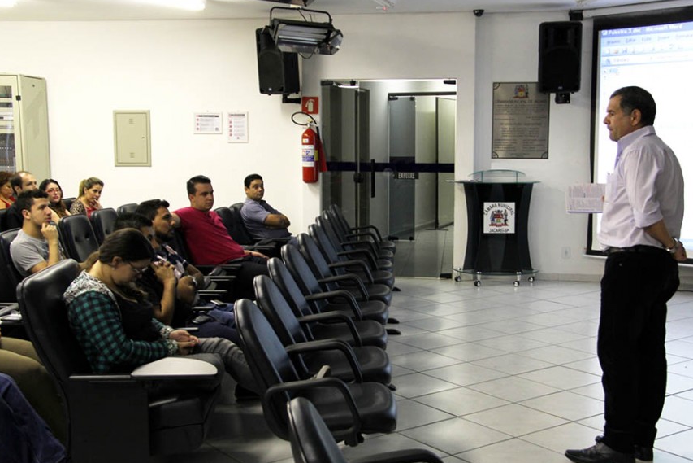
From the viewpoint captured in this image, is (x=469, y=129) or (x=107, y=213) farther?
(x=469, y=129)

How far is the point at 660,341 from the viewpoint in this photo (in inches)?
127

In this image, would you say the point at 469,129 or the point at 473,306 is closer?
the point at 473,306

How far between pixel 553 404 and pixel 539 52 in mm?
4566

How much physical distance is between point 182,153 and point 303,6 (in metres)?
2.89

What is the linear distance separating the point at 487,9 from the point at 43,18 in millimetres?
4715

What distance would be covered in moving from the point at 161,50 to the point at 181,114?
0.71 metres

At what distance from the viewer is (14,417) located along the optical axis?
278cm

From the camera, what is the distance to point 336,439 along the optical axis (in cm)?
267

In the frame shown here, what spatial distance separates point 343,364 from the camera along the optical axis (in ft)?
11.0

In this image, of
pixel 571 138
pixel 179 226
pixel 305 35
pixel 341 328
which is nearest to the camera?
pixel 341 328

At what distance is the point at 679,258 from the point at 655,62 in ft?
15.3

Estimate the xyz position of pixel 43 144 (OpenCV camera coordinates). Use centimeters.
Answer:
(-332, -95, 829)

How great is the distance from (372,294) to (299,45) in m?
2.79

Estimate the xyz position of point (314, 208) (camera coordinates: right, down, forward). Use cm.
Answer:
(-35, -25, 818)

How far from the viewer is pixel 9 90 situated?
25.8ft

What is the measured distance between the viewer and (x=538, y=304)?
266 inches

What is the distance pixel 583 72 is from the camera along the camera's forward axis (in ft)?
25.5

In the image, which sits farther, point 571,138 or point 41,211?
point 571,138

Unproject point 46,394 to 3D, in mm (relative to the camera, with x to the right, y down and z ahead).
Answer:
(-1224, 664, 3081)

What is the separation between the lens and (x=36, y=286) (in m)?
2.62

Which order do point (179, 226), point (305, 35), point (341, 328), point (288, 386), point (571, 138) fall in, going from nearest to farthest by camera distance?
point (288, 386) < point (341, 328) < point (179, 226) < point (305, 35) < point (571, 138)

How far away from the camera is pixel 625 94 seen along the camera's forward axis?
129 inches
